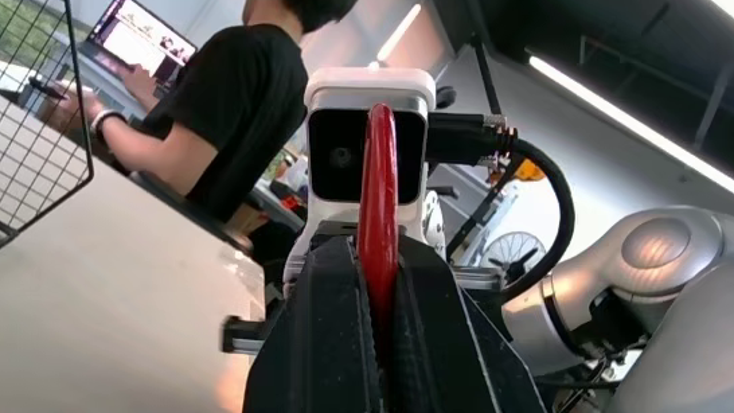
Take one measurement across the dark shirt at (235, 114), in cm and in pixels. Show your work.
True span ≈ 23.7 cm
Opposite edges: (181, 72), (280, 149)
Apparent span = √((280 - 181)² + (149 - 72)²) = 125 px
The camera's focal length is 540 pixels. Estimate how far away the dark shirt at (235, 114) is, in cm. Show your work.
Depth = focal length × true span / apparent span = 540 × 23.7 / 125 = 102.4 cm
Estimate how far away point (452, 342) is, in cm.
6.5
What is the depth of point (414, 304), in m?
0.070
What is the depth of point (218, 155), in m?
1.011
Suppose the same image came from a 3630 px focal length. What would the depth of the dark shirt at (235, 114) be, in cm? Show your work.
Depth = focal length × true span / apparent span = 3630 × 23.7 / 125 = 688.2 cm
